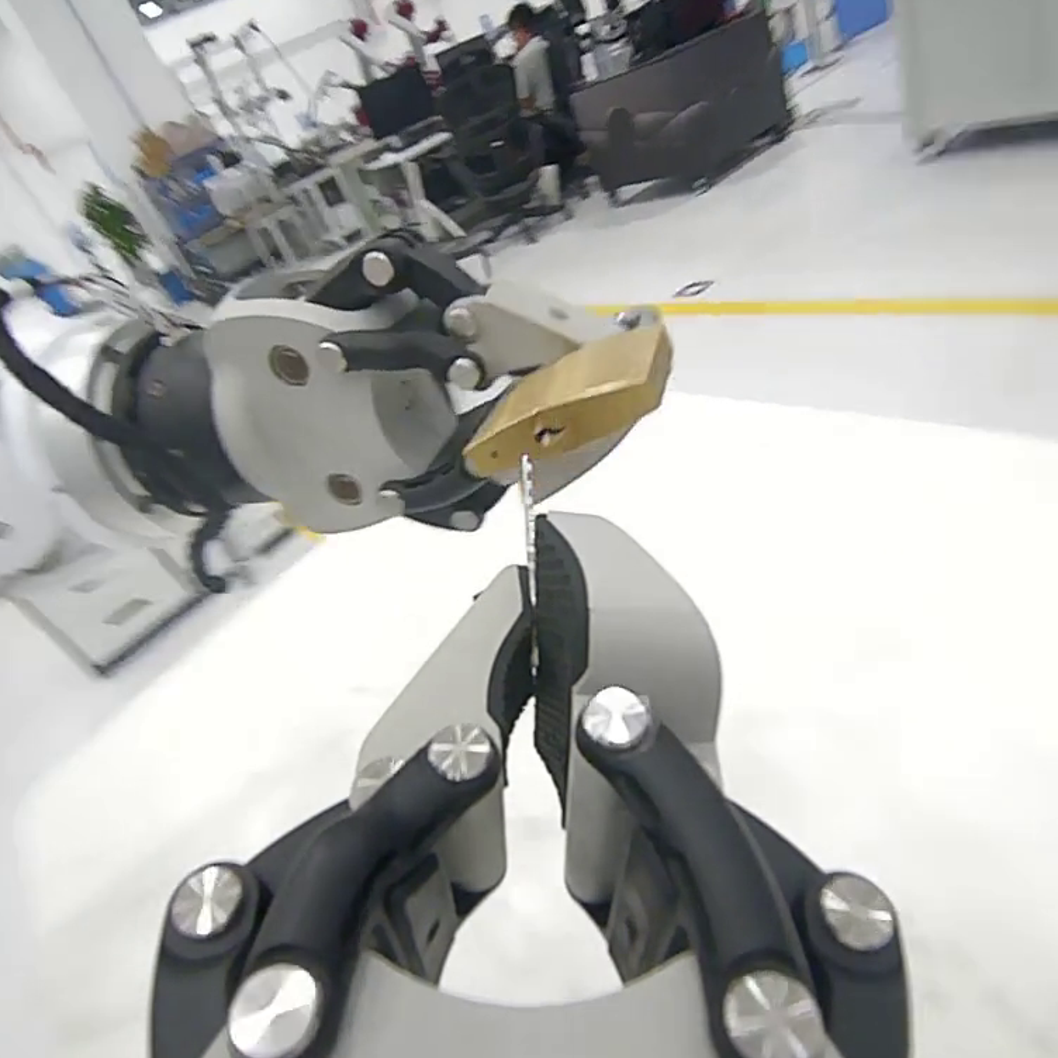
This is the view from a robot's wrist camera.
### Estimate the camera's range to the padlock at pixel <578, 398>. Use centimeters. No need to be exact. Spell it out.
Fifteen centimetres

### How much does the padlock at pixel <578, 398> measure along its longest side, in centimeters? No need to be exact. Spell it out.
Five centimetres

